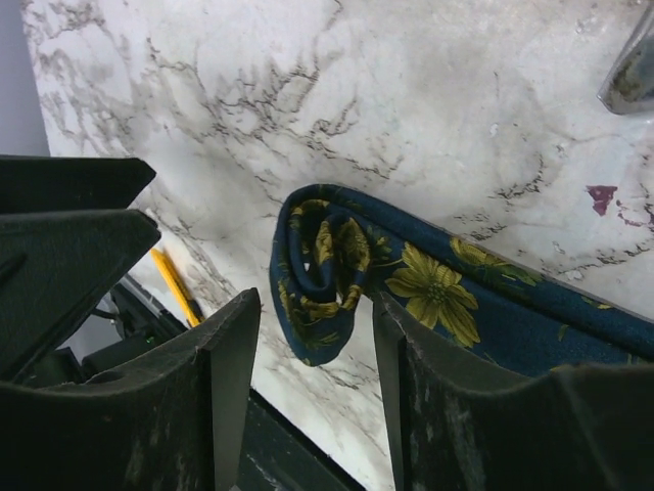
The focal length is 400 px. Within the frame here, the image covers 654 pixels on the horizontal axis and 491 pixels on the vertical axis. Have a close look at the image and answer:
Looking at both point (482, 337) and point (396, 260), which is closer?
point (482, 337)

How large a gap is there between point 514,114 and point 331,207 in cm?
8.0

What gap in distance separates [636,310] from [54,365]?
1.208 ft

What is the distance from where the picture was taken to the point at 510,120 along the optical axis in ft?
0.424

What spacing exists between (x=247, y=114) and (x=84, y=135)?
0.247 metres

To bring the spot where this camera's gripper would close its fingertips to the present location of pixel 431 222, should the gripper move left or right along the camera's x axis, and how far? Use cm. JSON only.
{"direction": "right", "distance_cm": 4.6}

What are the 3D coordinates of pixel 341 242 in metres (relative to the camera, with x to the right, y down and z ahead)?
(0.005, -0.002, 0.170)

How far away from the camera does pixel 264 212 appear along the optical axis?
0.747 feet

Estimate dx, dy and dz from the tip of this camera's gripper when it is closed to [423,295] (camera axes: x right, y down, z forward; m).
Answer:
(0.043, -0.001, 0.010)

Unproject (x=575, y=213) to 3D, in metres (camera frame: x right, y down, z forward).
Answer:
(0.077, -0.011, 0.125)

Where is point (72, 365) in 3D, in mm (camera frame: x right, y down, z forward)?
(-214, 97, 328)

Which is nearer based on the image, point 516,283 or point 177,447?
point 177,447

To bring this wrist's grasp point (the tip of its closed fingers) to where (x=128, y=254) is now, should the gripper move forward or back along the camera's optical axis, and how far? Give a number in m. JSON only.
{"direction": "back", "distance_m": 0.026}

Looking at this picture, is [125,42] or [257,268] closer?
[257,268]

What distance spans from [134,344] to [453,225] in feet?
1.063

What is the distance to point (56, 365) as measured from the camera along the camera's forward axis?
310 millimetres

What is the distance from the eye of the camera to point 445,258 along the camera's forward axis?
152 mm

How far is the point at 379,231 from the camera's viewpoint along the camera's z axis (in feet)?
0.547

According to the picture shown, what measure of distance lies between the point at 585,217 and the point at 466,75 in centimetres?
6.0

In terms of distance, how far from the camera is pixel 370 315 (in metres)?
0.197

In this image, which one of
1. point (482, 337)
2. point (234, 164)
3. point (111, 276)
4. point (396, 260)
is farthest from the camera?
point (234, 164)

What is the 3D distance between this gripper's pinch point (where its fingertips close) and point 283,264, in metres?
0.018

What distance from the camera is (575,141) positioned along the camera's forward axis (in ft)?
0.392

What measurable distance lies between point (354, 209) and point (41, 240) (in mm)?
112

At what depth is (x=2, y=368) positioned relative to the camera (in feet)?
0.375

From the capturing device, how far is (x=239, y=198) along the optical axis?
9.41 inches

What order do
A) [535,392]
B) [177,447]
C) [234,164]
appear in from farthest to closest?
[234,164] → [177,447] → [535,392]
